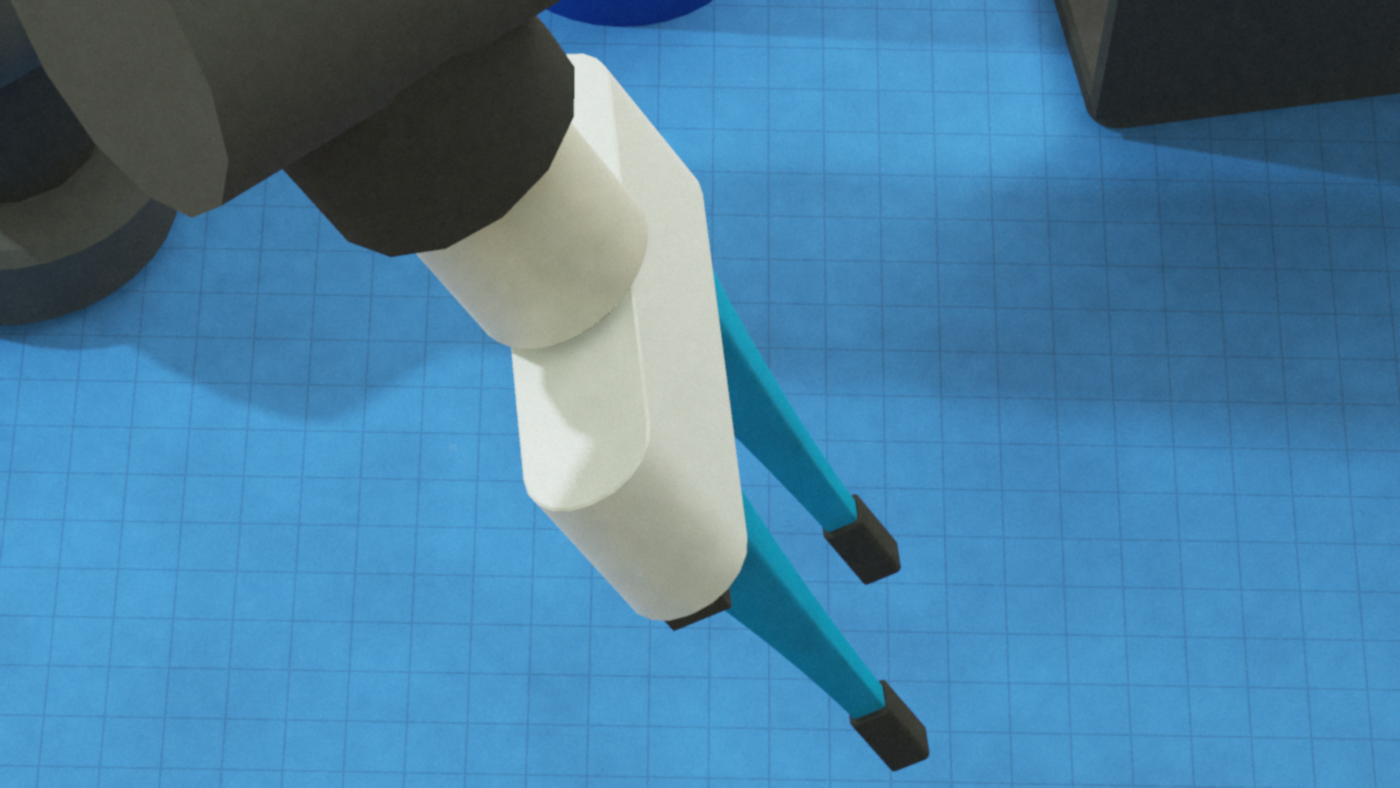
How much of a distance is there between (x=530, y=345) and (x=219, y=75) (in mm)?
143

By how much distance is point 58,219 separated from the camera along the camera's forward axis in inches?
61.99

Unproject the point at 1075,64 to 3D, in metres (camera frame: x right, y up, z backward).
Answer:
(0.120, 0.105, -1.661)

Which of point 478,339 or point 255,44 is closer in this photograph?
point 255,44

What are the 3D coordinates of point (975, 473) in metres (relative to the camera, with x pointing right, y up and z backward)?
(0.083, -0.024, -1.567)

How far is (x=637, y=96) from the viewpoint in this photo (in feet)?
5.43

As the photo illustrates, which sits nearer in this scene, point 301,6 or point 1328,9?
point 301,6

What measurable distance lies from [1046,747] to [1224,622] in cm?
7.1

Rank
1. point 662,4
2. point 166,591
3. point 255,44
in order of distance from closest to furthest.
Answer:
point 255,44 → point 166,591 → point 662,4

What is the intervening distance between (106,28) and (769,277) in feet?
1.87

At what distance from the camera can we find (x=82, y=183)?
5.195 ft

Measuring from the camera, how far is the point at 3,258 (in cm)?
156.7

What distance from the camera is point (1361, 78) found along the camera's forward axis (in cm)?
164.9

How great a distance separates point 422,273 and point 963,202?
0.17m

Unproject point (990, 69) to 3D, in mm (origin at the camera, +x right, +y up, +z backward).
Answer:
(93, 104, -1666)

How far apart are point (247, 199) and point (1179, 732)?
0.34 metres

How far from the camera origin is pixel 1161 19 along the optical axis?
5.249 ft

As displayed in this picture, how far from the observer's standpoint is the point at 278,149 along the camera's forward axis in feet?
3.47

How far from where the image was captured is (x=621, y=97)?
120.0 cm

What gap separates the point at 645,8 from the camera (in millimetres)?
1667

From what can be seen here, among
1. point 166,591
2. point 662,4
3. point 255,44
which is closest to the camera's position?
point 255,44

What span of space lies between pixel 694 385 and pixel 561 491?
0.174 feet

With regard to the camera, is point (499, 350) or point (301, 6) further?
point (499, 350)
